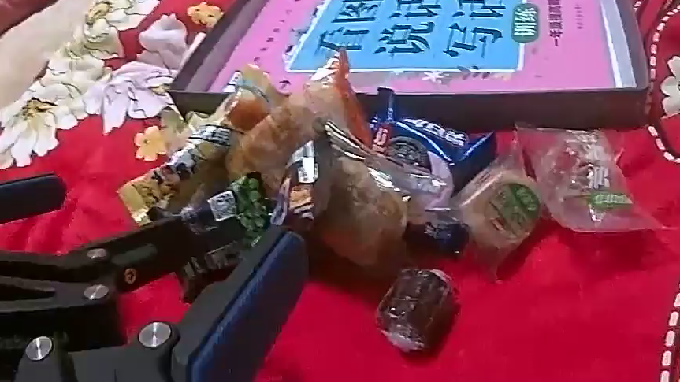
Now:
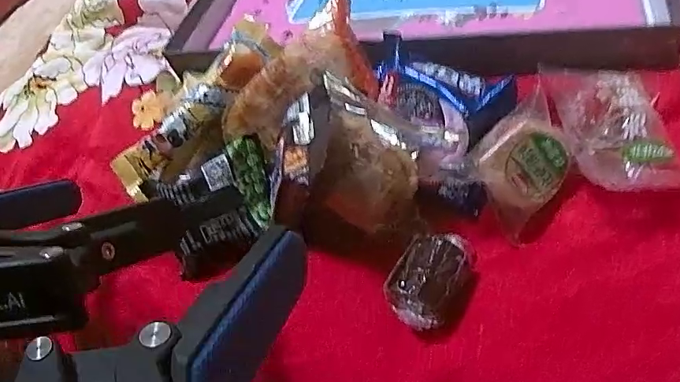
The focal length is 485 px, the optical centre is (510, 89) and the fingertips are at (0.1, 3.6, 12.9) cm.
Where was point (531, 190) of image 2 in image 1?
[507, 232]
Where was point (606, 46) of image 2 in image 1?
[578, 105]
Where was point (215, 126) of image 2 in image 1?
[220, 164]
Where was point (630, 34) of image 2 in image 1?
[601, 94]
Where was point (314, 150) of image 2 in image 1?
[318, 189]
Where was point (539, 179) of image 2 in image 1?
[514, 223]
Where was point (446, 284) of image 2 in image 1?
[431, 312]
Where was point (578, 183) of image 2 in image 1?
[549, 227]
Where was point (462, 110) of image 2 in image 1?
[447, 160]
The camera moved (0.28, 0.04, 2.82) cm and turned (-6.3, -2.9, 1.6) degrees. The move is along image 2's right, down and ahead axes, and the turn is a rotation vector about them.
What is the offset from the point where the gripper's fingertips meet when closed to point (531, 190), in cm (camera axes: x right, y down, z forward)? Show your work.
Match in image 1: (507, 232)
Lens distortion: too large to triangulate
Depth by eye ≈ 18.7 cm
Right of the camera = (x - centre x) * depth / focal length = (531 - 510) * 18.7 / 485 = 0.8 cm
Down from the camera = (y - centre y) * depth / focal length = (190 - 89) * 18.7 / 485 = 3.9 cm
From the fingertips = (right, down, depth) - fingertips = (0.8, 3.9, 18.7) - (0.1, 3.6, 12.9) = (0.7, 0.3, 5.8) cm
Is that point where the fingertips would close? no
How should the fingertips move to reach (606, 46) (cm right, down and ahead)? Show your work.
Match in image 1: (578, 105)
Lens distortion: small
Corrected for the turn = (578, 105) rotated by (6.3, 2.9, -1.6) degrees = (603, 49)
Shift in x = 603 - 606 = -3 px, too small to triangulate
Depth by eye ≈ 22.4 cm
Right of the camera = (x - centre x) * depth / focal length = (606 - 510) * 22.4 / 485 = 4.4 cm
Down from the camera = (y - centre y) * depth / focal length = (46 - 89) * 22.4 / 485 = -2.0 cm
From the fingertips = (right, down, depth) - fingertips = (4.4, -2.0, 22.4) - (0.1, 3.6, 12.9) = (4.3, -5.6, 9.5) cm
Is that point where the fingertips would close? no
